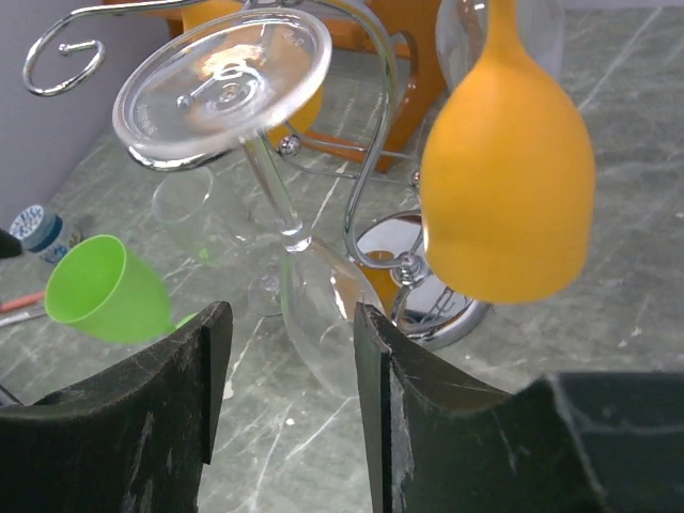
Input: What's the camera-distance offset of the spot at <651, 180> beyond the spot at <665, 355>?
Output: 7.3 cm.
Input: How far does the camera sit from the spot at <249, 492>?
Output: 41.0 cm.
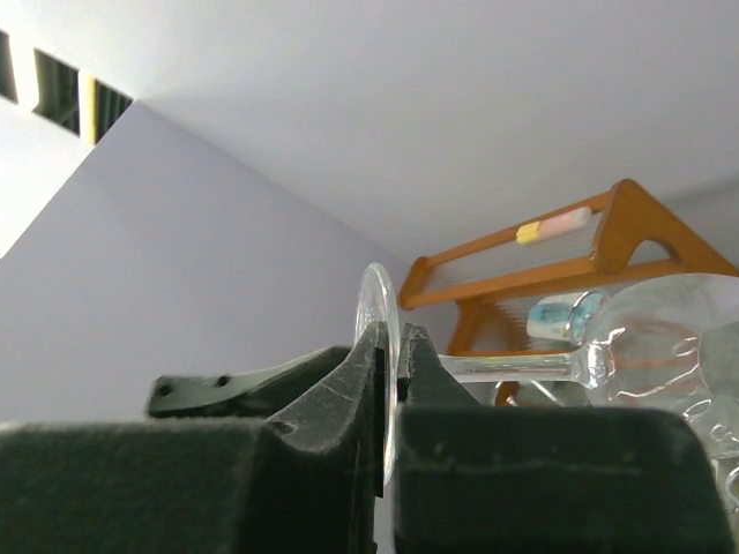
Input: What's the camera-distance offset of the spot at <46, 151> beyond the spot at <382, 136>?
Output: 24.7 cm.
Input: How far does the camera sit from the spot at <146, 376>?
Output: 83.3 cm.
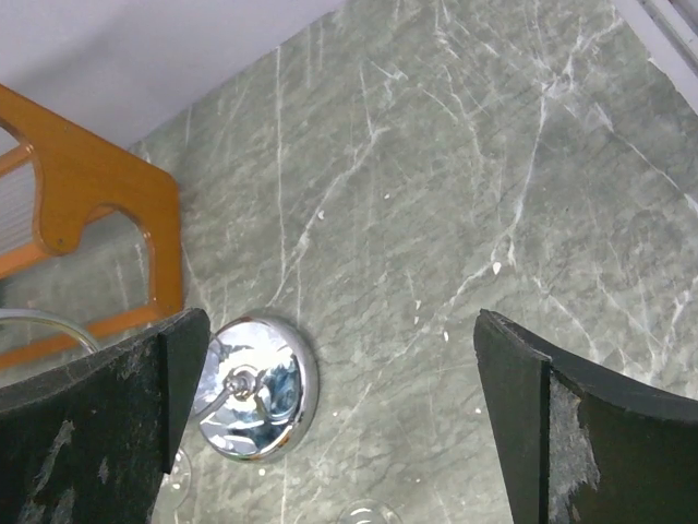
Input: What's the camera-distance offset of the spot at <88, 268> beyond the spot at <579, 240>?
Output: 26.9 cm.
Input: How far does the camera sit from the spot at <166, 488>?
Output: 51.2 cm.
